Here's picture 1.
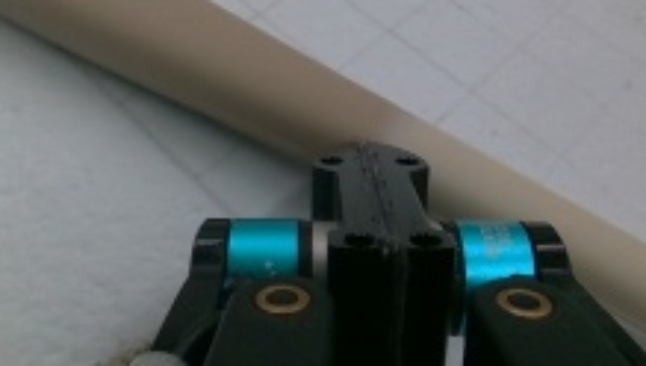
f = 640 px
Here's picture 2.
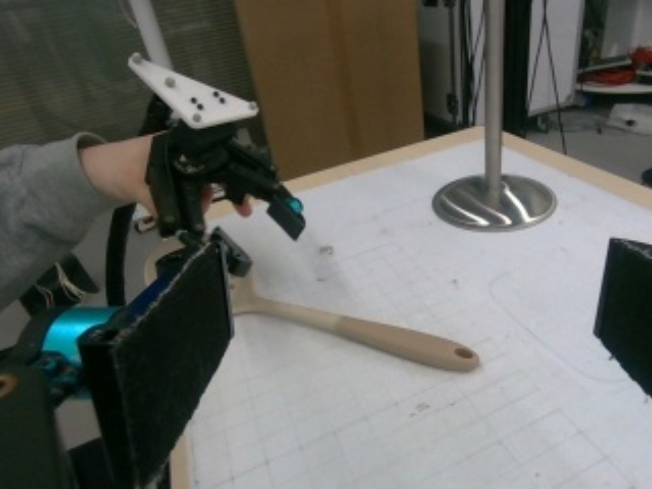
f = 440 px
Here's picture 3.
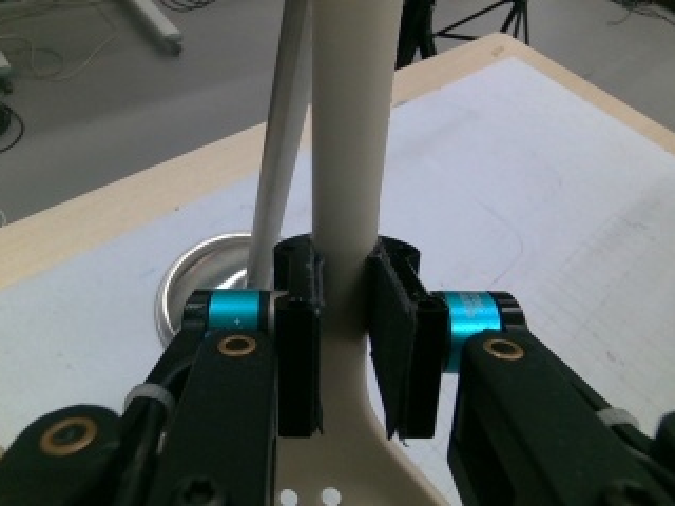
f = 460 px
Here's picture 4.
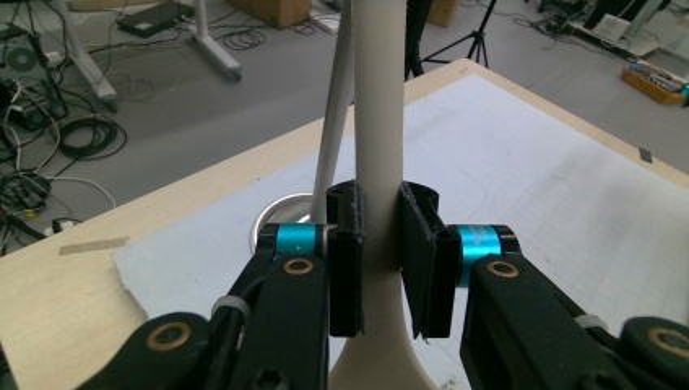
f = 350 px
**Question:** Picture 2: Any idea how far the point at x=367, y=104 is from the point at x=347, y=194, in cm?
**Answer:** approximately 161.5 centimetres

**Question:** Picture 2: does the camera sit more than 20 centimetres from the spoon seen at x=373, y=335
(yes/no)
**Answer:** yes

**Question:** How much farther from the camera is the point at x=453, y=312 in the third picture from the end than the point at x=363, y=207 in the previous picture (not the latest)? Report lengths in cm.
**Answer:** 28.7 centimetres

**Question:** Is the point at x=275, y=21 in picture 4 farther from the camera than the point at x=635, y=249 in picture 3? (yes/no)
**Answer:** yes

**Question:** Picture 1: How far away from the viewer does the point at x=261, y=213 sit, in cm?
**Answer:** approximately 11.2 centimetres

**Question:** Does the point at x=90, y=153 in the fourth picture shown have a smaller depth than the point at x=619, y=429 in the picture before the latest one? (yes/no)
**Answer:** no

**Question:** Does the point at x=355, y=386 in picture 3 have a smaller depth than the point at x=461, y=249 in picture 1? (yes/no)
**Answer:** no

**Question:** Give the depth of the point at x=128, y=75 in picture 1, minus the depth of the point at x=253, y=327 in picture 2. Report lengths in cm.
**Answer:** -29.1 centimetres

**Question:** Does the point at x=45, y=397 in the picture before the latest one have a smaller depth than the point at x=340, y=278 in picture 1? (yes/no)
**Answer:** no

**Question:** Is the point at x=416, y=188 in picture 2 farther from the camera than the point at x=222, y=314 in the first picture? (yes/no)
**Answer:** yes

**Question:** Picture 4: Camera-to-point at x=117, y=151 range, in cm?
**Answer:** approximately 134.7 centimetres

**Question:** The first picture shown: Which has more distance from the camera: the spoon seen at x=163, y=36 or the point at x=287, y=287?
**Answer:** the spoon seen at x=163, y=36

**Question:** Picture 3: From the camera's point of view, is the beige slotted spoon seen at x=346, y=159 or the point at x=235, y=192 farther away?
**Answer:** the point at x=235, y=192

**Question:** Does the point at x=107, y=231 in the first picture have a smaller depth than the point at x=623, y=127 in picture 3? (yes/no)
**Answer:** yes

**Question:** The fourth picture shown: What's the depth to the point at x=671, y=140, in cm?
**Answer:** approximately 217.3 centimetres

